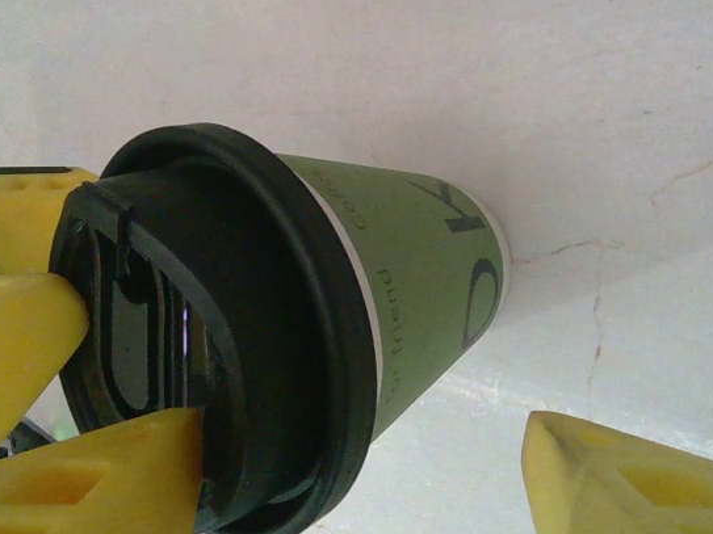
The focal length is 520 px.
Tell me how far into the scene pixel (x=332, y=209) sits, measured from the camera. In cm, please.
Roughly 9.4 cm.
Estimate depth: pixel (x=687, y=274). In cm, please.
It's roughly 14.5 cm from the lens.
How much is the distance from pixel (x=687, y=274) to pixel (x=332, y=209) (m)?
It's about 0.111 m.
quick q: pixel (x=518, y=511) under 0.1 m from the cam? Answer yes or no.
no
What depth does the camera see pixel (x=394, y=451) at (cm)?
Pixel (x=394, y=451) sits about 22.2 cm away.
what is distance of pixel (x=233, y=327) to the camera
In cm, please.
Close to 7.7 cm.
